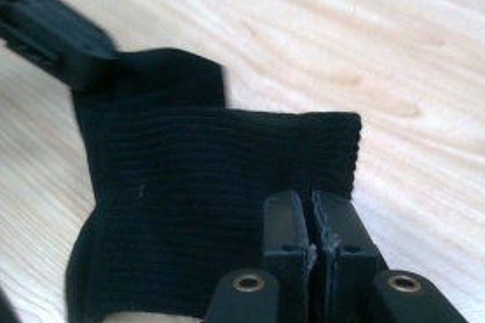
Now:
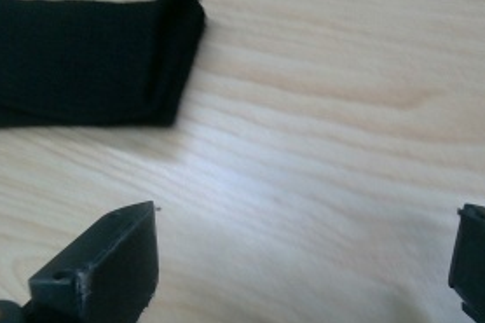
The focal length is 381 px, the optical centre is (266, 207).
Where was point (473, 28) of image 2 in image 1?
out of view
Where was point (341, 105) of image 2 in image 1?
out of view
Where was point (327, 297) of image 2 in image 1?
out of view
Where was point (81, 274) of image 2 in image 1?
on the gripper
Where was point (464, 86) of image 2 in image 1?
out of view
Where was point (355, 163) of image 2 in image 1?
out of view
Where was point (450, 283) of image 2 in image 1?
on the gripper
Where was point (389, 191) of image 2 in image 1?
out of view
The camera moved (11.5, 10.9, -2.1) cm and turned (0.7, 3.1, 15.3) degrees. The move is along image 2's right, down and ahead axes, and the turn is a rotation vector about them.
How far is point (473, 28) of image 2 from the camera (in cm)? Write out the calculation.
Match in image 1: out of view, so can't triangulate
Depth ≈ 16.9 cm
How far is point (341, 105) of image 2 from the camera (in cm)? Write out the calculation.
Match in image 1: out of view, so can't triangulate
Depth ≈ 15.8 cm
